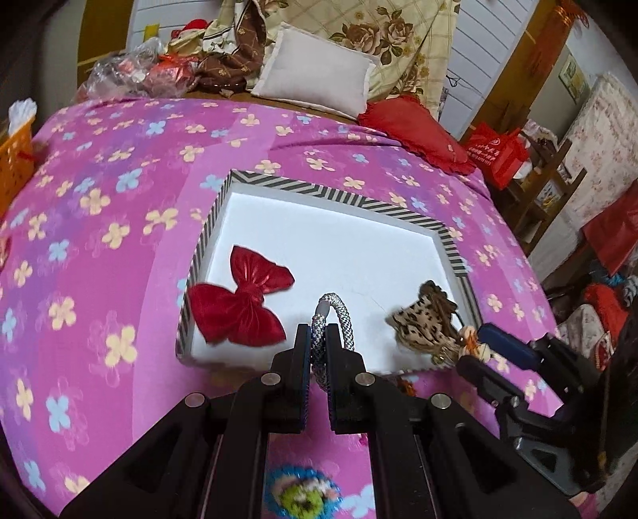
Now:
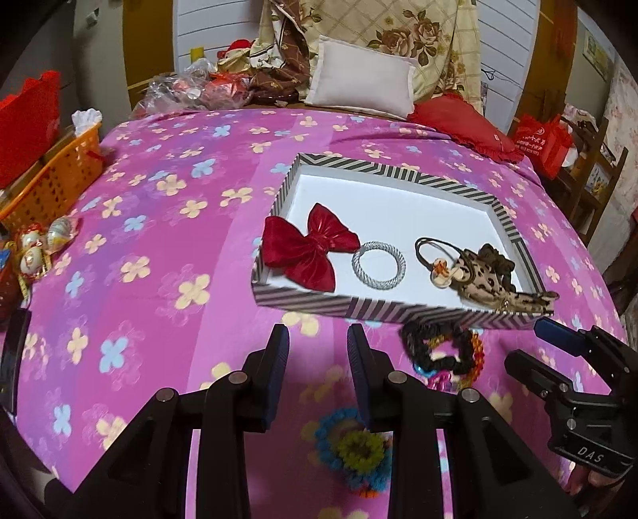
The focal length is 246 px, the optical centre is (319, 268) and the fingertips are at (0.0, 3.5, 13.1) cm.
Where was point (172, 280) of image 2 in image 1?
[98, 331]
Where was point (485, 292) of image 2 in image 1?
[424, 339]
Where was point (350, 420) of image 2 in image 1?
[288, 476]
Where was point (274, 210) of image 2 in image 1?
[197, 253]
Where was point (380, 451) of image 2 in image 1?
[320, 504]
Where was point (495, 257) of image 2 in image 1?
[437, 297]
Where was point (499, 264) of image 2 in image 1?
[441, 305]
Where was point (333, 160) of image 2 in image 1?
[269, 179]
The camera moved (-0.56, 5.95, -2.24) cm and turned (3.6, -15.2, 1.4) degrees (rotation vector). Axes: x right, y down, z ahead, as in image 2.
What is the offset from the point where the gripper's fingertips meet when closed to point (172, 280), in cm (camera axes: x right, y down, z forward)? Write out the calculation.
Match in image 1: (98, 331)
Lens distortion: too large to triangulate
Depth by eye ≈ 21.4 cm
Right of the camera ≈ -14.7 cm
Down from the camera ≈ 1.3 cm
From the fingertips = (right, down, depth) − fingertips = (-14.7, 1.3, 21.4) − (0.0, 3.5, 13.1) = (-14.7, -2.2, 8.3) cm
Is that point where the fingertips would close? no
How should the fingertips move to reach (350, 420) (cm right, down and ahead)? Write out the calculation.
Match in image 1: (288, 476)
Lens distortion: too large to triangulate
Depth by eye ≈ 15.2 cm
Right of the camera ≈ 2.3 cm
Down from the camera ≈ 11.0 cm
From the fingertips = (right, down, depth) − fingertips = (2.3, 11.0, 15.2) − (0.0, 3.5, 13.1) = (2.3, 7.5, 2.1) cm
Is that point where the fingertips would close? no
